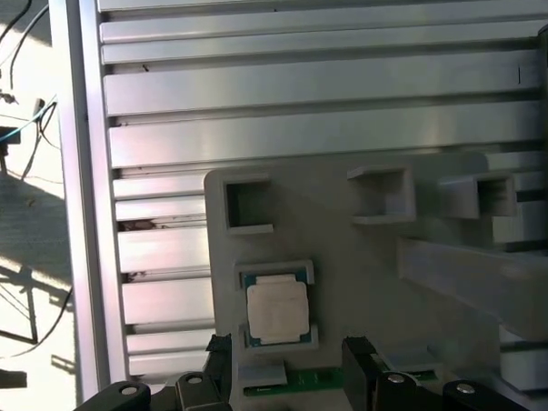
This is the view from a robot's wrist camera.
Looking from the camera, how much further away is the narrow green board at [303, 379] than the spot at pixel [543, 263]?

11.5 centimetres

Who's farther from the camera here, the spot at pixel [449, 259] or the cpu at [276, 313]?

the cpu at [276, 313]

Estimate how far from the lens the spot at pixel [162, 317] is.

27.2 centimetres

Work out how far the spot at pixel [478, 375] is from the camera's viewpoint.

27.7 centimetres

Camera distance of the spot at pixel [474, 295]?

17.5 centimetres

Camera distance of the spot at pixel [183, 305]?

27.2 centimetres

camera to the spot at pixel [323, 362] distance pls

27.1 centimetres

